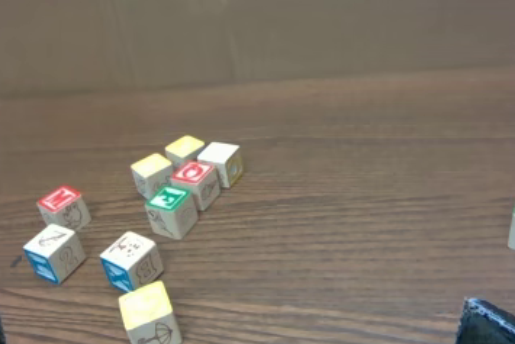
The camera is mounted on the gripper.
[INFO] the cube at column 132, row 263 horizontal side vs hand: Left
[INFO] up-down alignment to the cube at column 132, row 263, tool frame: Down: 136 millimetres
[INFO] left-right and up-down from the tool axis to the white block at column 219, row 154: Left: 8 millimetres; down: 111 millimetres
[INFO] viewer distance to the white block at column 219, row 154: 432 millimetres
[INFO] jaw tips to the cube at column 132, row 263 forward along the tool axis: 193 millimetres
